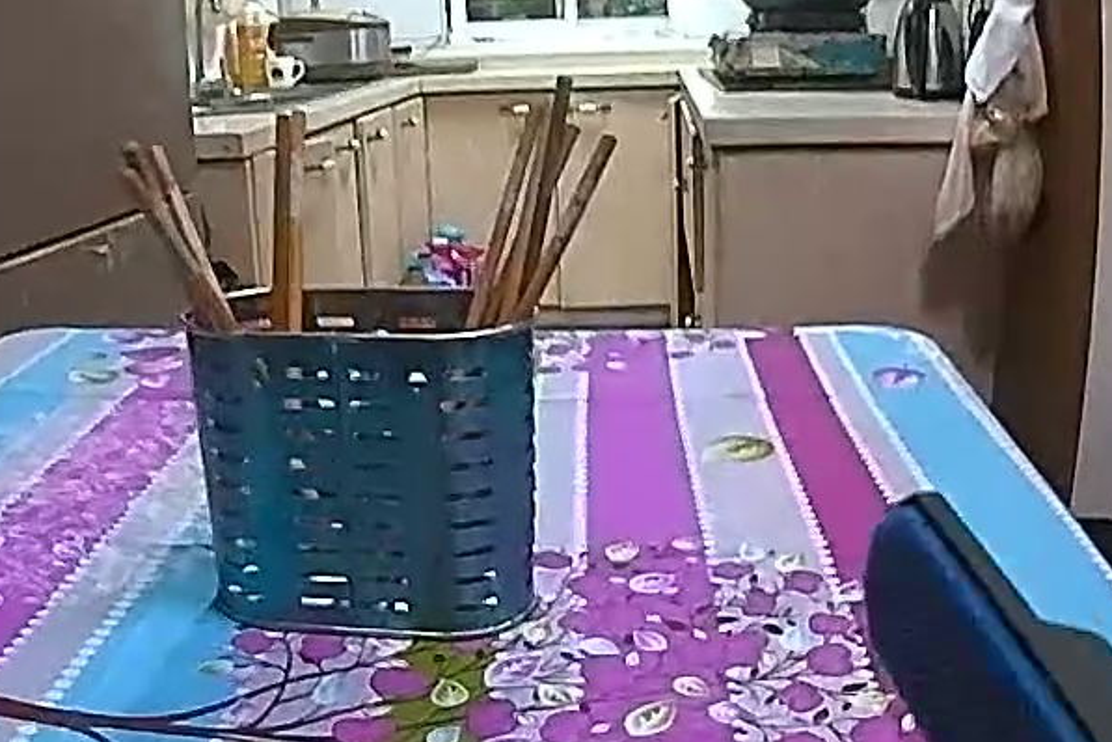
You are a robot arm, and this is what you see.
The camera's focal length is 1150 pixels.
The Euclidean distance from the kettle at (x=924, y=43) to the blue perforated utensil holder at (x=375, y=439) measures 6 ft.
The photo places the kettle at (x=924, y=43) at a depth of 7 ft.
